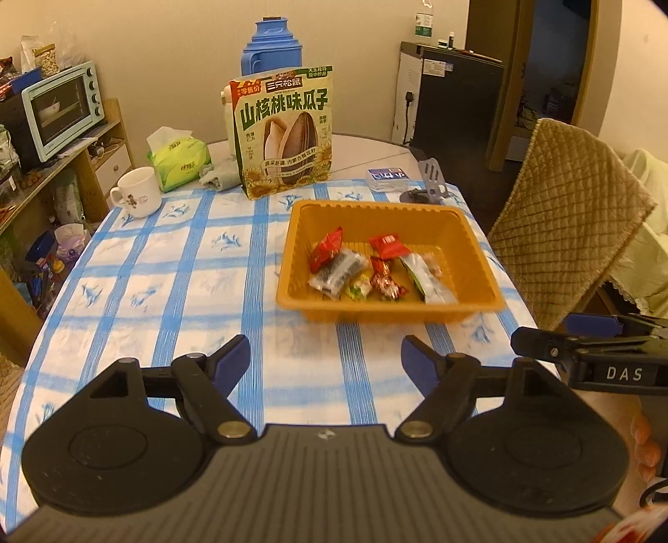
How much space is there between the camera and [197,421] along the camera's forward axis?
65mm

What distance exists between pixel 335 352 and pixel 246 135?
388mm

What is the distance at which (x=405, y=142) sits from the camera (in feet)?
3.360

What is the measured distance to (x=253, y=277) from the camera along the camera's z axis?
448mm

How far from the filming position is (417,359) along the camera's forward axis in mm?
119

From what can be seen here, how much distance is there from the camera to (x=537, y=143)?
70.4 cm

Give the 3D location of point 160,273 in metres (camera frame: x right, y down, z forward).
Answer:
(-0.264, 0.016, 0.448)

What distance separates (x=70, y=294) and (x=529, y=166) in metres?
1.162

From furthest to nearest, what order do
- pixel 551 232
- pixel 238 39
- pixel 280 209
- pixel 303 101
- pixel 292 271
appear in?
pixel 238 39 → pixel 551 232 → pixel 280 209 → pixel 303 101 → pixel 292 271

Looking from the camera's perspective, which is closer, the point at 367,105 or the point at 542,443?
the point at 542,443

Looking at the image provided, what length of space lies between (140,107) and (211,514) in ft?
4.917

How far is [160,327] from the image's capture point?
0.376 meters

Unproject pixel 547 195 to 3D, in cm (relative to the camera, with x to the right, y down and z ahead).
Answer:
(62.9, -19.5, 70.8)

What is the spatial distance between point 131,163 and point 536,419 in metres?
1.612

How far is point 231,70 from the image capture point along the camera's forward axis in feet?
3.359

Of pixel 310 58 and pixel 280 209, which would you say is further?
pixel 310 58

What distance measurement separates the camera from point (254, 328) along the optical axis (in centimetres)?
38.3
